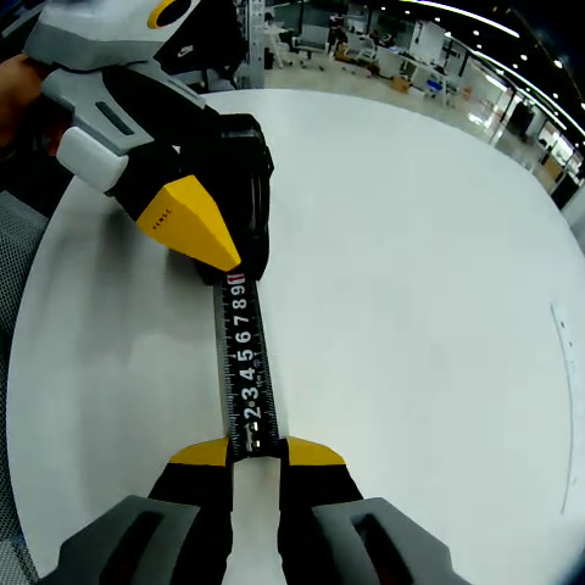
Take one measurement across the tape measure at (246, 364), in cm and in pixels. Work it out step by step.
Physical span ≈ 2.2 cm
Edge pixels: (221, 368), (267, 362)
Span in the image = sqrt((267 - 221)^2 + (368 - 362)^2) = 46 px
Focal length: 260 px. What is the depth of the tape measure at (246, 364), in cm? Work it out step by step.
Depth = focal length * physical span / span in the image = 260 * 2.2 / 46 = 12.4 cm
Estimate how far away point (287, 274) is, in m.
0.160
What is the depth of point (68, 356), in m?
0.139
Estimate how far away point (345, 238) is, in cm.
17.2
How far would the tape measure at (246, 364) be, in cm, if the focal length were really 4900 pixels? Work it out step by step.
Depth = focal length * physical span / span in the image = 4900 * 2.2 / 46 = 234.3 cm
